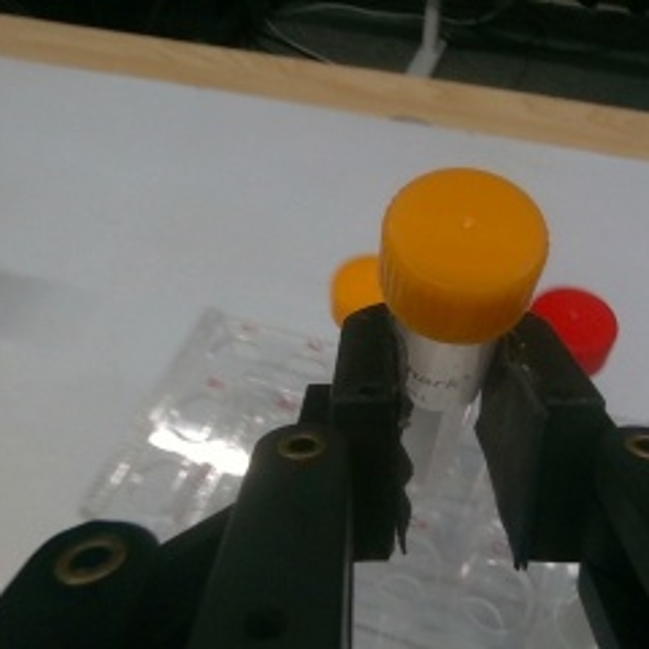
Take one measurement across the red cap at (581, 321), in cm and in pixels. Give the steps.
True span ≈ 1.9 cm
Endpoints: (554, 290), (607, 351)
Apparent span = sqrt((607 - 554)^2 + (351 - 290)^2) = 81 px
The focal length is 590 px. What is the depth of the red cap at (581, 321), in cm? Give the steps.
Depth = focal length * true span / apparent span = 590 * 1.9 / 81 = 13.8 cm
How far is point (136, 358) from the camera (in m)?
0.28
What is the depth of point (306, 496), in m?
0.06
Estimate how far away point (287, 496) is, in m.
0.06
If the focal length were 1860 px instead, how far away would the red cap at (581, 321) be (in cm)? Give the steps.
Depth = focal length * true span / apparent span = 1860 * 1.9 / 81 = 43.6 cm
